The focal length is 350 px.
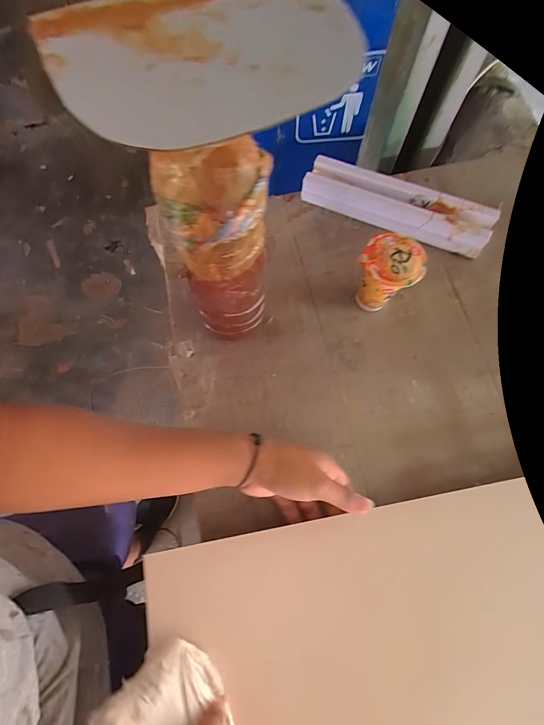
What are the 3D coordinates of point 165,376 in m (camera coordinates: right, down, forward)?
(-0.409, 0.054, 1.326)

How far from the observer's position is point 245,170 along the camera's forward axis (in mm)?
219

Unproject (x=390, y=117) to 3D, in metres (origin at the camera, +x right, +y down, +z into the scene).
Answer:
(0.180, -0.371, 0.523)

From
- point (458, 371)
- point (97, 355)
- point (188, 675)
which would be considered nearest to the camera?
point (188, 675)

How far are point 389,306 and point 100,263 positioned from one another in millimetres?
1394

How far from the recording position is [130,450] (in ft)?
0.962

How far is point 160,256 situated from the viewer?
0.539 m

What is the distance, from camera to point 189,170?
23.1cm

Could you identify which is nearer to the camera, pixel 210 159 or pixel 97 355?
pixel 210 159

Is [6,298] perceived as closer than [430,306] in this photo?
No

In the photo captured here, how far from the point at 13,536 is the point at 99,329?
1094mm

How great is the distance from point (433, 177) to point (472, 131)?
67.6 centimetres

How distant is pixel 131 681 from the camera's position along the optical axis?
0.903 feet

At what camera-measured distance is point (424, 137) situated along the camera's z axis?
56.0cm

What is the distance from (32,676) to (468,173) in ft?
2.578

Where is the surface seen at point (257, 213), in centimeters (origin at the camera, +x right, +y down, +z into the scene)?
(-1.0, -10.8, 25.1)

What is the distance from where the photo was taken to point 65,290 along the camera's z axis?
1448mm

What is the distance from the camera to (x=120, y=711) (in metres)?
0.255

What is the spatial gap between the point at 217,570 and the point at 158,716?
112 millimetres

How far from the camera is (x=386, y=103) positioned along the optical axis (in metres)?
0.526

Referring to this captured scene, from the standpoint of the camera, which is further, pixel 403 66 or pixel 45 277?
pixel 45 277

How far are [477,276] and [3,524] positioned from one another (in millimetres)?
698

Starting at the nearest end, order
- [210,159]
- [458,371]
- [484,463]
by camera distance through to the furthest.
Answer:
[210,159] < [484,463] < [458,371]
